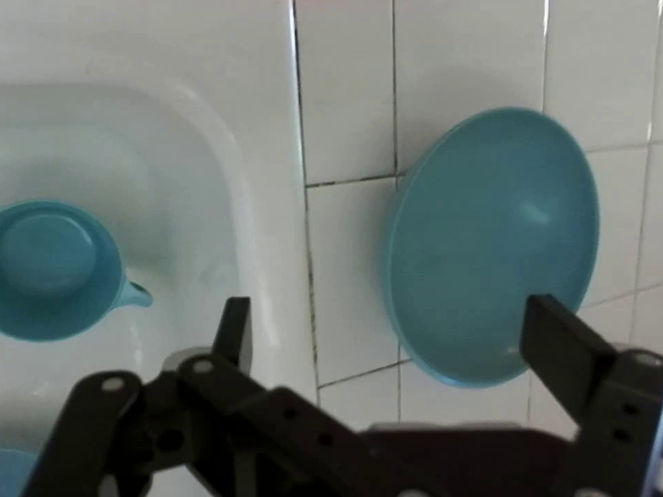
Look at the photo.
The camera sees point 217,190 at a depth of 26.9 centimetres.
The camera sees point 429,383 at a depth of 33.0 centimetres.
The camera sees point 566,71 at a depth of 32.4 centimetres.
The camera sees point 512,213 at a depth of 30.6 centimetres.
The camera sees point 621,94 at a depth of 35.1 centimetres.
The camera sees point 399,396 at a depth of 31.8 centimetres.
